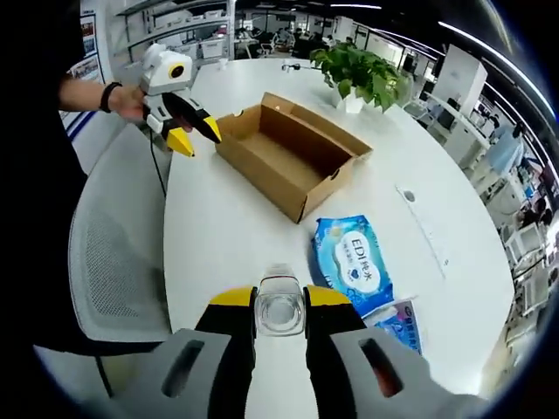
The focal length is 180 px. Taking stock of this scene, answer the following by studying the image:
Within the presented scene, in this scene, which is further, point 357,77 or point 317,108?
point 317,108

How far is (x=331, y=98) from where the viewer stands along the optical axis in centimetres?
73.2

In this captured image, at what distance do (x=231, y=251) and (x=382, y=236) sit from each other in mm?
301

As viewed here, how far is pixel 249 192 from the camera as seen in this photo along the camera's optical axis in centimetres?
38.3

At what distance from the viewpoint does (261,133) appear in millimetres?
502

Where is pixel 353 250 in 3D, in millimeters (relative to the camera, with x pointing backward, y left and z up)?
(-283, -121, -73)

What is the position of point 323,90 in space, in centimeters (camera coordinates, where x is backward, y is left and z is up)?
(-79.0, -22.1, 59.4)

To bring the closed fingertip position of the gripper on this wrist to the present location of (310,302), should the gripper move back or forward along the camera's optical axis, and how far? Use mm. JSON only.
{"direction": "back", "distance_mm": 41}

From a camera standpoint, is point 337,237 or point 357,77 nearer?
point 337,237

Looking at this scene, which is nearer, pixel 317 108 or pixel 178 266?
pixel 178 266

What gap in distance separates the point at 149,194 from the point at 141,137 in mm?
146

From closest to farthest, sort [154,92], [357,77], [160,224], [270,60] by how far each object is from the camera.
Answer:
1. [154,92]
2. [160,224]
3. [357,77]
4. [270,60]

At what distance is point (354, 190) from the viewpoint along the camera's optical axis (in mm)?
408

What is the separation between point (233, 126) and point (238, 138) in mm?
45

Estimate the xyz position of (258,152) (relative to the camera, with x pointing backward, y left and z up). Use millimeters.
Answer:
(-452, 56, 137)

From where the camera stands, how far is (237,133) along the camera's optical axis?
45.7 cm

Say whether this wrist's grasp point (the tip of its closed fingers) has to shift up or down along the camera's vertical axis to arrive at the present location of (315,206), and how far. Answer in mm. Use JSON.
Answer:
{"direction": "up", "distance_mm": 55}

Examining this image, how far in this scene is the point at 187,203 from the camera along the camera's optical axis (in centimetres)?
35.6

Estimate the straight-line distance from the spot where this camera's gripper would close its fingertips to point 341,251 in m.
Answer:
0.176

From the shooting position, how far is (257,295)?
97 mm

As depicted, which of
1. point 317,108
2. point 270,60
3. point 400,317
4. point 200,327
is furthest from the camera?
point 270,60

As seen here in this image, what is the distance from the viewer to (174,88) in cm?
21.4

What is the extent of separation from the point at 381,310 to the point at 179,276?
1.108ft

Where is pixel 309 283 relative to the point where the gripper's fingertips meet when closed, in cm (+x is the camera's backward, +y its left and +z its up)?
(-15.7, -3.7, -7.3)

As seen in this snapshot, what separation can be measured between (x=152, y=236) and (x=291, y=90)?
81.2 cm

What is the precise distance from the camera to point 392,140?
57.5 cm

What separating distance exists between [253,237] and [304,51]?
11.834 feet
